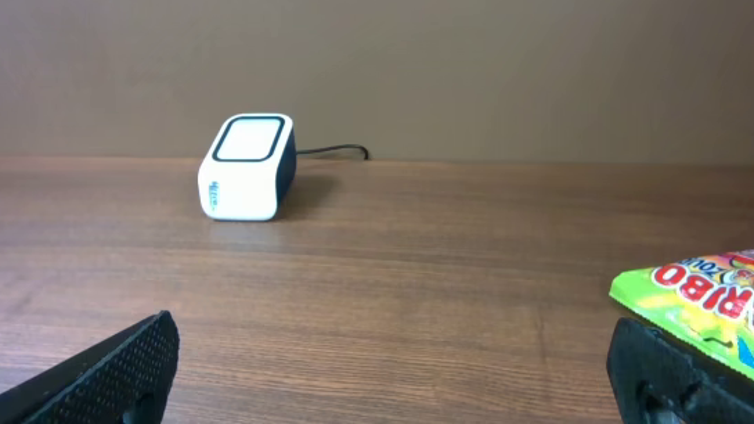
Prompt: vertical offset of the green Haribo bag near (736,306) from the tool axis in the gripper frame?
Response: Down: 5.4 inches

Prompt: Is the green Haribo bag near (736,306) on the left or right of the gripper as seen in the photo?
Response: Right

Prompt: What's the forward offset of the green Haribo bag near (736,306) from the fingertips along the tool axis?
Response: About 6.6 inches

